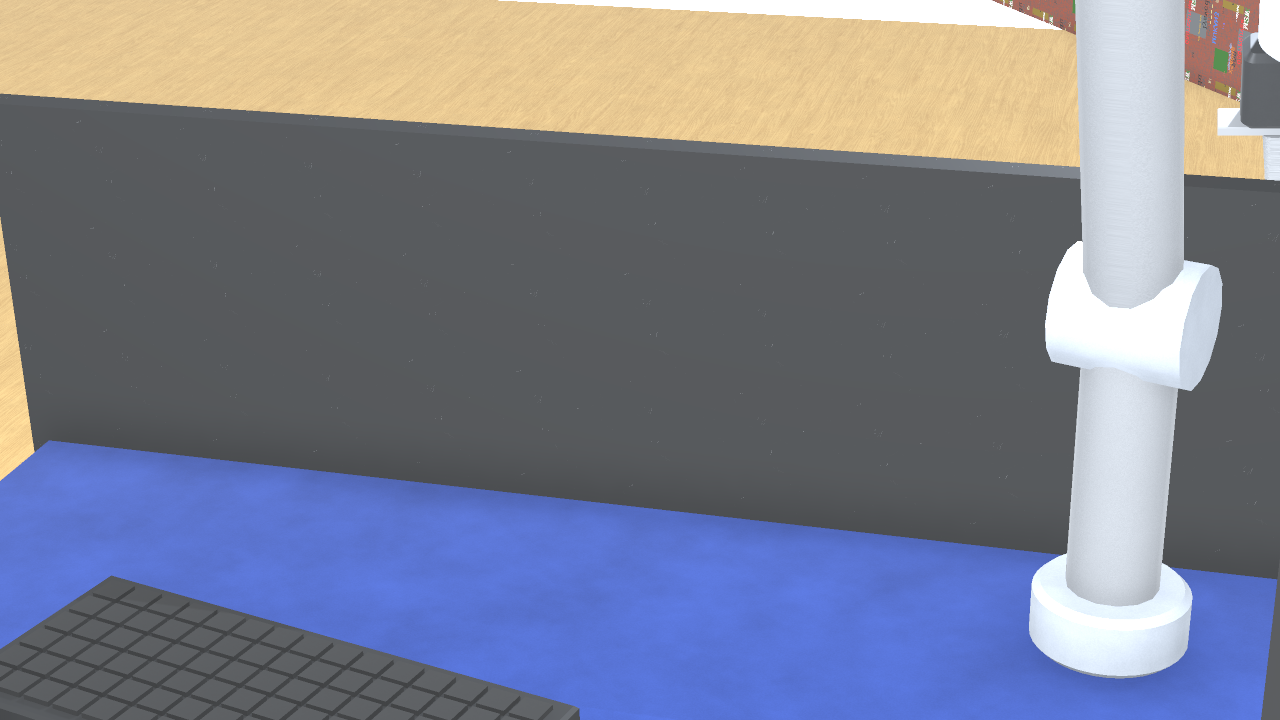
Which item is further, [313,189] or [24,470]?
[24,470]

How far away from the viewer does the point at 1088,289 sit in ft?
3.419

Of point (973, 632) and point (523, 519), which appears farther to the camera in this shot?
point (523, 519)

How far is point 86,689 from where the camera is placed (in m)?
1.079

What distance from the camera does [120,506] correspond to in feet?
4.258

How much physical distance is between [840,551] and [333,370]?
32.9 centimetres

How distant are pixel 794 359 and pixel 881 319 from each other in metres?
0.057

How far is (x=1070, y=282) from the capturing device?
1.047 metres

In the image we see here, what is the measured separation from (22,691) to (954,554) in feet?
1.697

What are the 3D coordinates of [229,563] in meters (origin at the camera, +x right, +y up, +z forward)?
(-0.237, -0.117, 1.230)

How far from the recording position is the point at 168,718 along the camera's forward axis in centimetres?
105.2

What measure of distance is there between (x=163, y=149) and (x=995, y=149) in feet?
10.451

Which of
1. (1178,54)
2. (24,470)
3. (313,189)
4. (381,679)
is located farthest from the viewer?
(24,470)

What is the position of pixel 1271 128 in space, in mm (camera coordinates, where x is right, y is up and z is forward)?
(380, 139, 1284)

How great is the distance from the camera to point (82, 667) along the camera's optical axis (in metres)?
1.097

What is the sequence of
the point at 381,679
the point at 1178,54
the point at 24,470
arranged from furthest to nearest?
the point at 24,470
the point at 381,679
the point at 1178,54

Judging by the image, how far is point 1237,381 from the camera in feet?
3.784

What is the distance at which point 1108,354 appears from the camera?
3.422 ft

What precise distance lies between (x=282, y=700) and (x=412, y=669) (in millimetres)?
68

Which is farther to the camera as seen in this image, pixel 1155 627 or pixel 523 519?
pixel 523 519

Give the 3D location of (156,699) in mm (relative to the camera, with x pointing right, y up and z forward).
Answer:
(-242, -170, 1068)

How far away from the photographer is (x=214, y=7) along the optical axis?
17.899ft

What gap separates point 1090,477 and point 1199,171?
3206 mm
